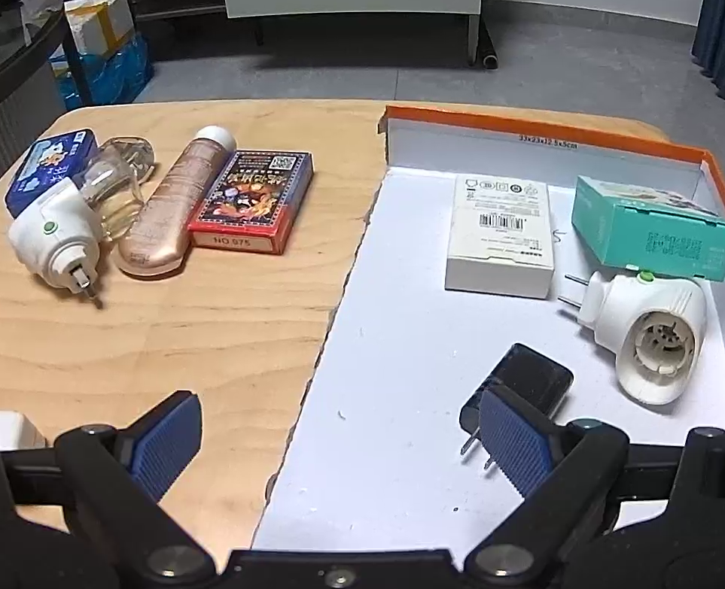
[request] Which has the lower depth value, the point at x=663, y=232 or the point at x=680, y=109?
A. the point at x=663, y=232
B. the point at x=680, y=109
[reply] A
[request] Which has the lower depth value, the point at x=357, y=390 or the point at x=383, y=494?
A. the point at x=383, y=494
B. the point at x=357, y=390
[reply] A
[request] Which has the lower depth value, the tray at x=437, y=388 or the point at x=648, y=116?
A. the tray at x=437, y=388
B. the point at x=648, y=116
[reply] A
